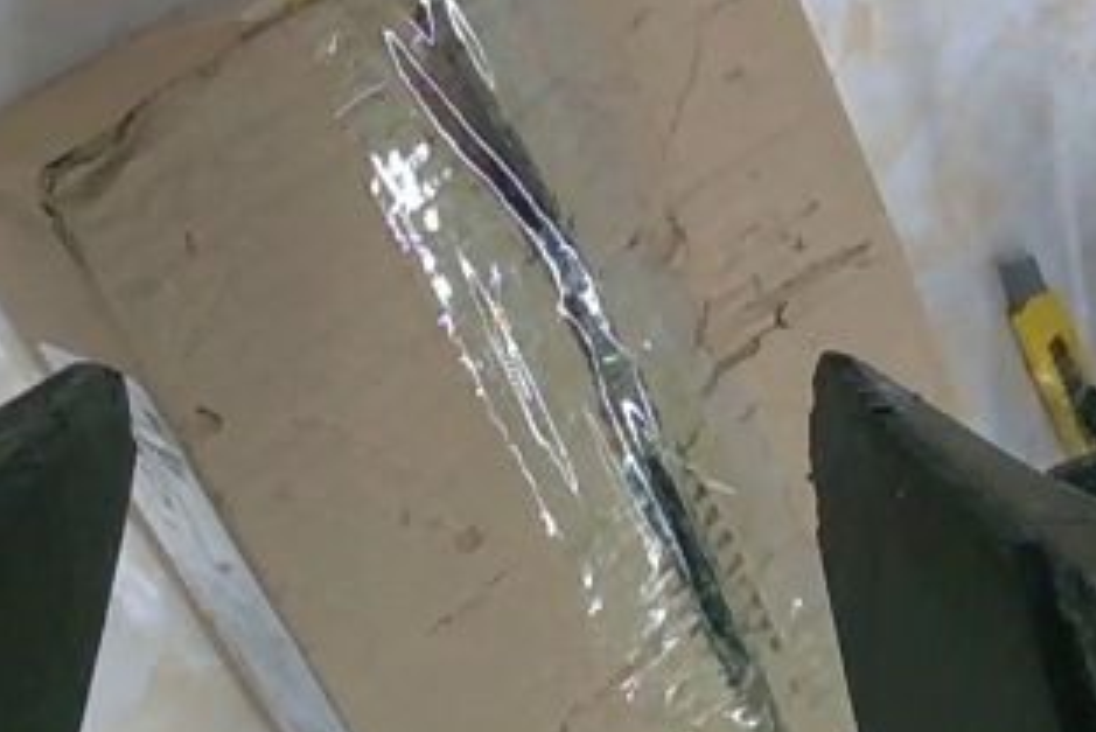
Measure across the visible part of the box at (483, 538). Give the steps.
True span ≈ 18.3 cm
Edge pixels: (241, 668), (920, 305)
Span in pixels = √((920 − 241)² + (668 − 305)²) = 770 px
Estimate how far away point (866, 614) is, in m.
0.126
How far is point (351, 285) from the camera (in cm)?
24.6
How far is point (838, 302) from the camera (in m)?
0.310
